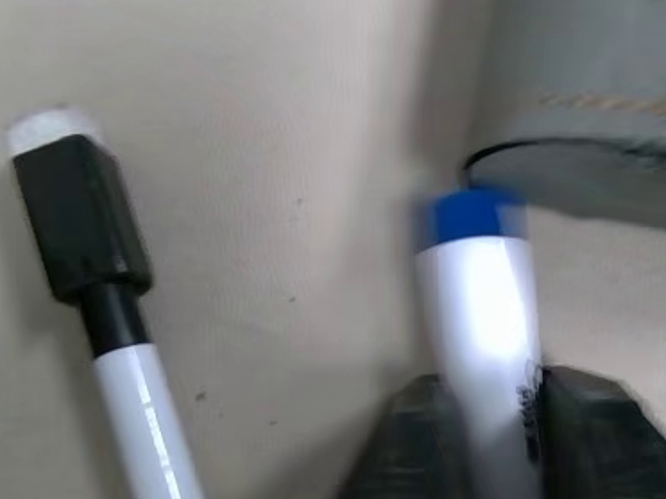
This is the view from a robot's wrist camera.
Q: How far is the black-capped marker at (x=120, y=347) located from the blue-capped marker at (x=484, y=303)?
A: 55 mm.
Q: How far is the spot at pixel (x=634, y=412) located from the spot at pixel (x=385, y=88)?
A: 65 mm.
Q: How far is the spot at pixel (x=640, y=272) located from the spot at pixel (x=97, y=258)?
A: 82 mm.
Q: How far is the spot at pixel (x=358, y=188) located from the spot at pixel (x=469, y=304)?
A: 29 mm.
